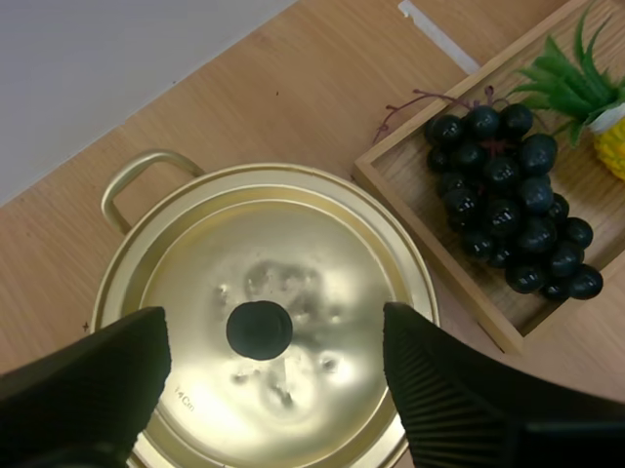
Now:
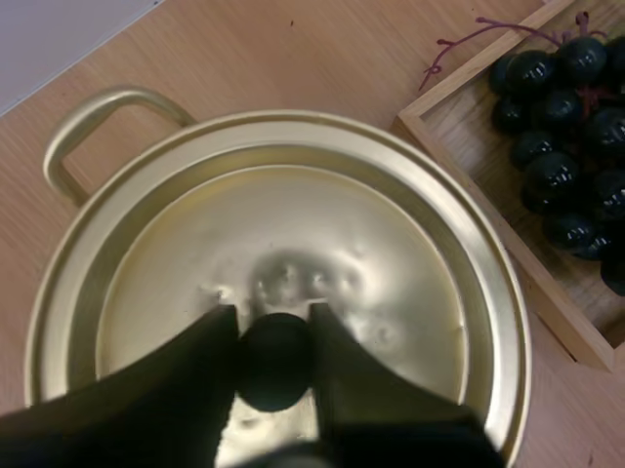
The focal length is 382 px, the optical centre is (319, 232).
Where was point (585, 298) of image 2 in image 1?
[506, 301]
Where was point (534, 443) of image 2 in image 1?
hidden
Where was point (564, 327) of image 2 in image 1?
[488, 322]
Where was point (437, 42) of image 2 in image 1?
[385, 107]
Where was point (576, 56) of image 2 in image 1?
[478, 119]
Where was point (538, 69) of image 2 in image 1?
[453, 128]
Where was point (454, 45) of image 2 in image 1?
[398, 110]
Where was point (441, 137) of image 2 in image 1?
[390, 178]
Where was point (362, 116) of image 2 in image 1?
[331, 163]
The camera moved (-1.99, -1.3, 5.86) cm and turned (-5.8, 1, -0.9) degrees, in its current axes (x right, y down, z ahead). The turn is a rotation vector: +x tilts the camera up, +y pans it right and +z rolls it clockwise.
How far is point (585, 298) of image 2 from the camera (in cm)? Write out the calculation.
Same point in image 1: (506, 301)
Lens distortion: small
Corrected for the turn = (506, 301) rotated by (5.8, -1, 0.9) degrees = (495, 264)
Parallax in x = 495 − 585 = -90 px
Pixels from centre = 495 − 319 = 176 px
Depth = (focal length × move right − pixels from centre × move ahead) ÷ parallax = (382 × (-1.99) − 176 × 5.86) ÷ (-90) = (-760.18 − 1031.36) ÷ (-90) = -1791.54 ÷ (-90) = 19.9 cm
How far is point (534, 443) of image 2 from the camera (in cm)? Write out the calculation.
Same point in image 1: hidden, so can't triangulate
Depth by eye ≈ 19.7 cm
